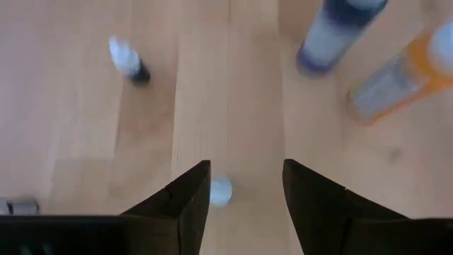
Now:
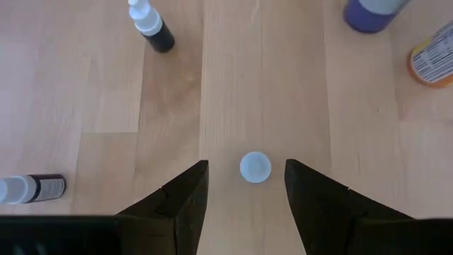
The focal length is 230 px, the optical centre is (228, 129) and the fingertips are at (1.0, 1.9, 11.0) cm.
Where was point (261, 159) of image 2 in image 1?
[224, 182]
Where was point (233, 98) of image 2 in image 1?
[203, 127]
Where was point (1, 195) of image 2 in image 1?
out of view
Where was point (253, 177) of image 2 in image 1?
[217, 199]
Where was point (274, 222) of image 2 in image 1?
[239, 243]
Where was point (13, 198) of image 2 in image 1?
out of view
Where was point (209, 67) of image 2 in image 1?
[182, 100]
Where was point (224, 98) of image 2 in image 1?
[195, 128]
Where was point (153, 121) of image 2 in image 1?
[129, 148]
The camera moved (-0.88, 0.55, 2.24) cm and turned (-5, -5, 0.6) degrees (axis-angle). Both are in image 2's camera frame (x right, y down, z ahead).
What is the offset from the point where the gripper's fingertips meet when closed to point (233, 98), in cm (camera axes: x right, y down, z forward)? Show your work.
Same point in image 1: (203, 127)
Lens distortion: small, but the point shifts too little to triangulate reliably
Estimated depth ≈ 17.1 cm
Right of the camera = (x - centre x) × depth / focal length = (233 - 228) × 17.1 / 230 = 0.4 cm
Down from the camera = (y - centre y) × depth / focal length = (98 - 129) × 17.1 / 230 = -2.3 cm
From the fingertips = (right, down, depth) - fingertips = (0.4, -2.3, 17.1) - (1.0, 1.9, 11.0) = (-0.6, -4.2, 6.1) cm
Between the fingers? no
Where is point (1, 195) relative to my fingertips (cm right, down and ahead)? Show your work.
Same point in image 1: out of view, so can't triangulate
Estimated depth ≈ 13.3 cm
Right of the camera ≈ -13.3 cm
Down from the camera ≈ 3.9 cm
From the fingertips = (right, down, depth) - fingertips = (-13.3, 3.9, 13.3) - (1.0, 1.9, 11.0) = (-14.3, 2.0, 2.3) cm
Between the fingers? no
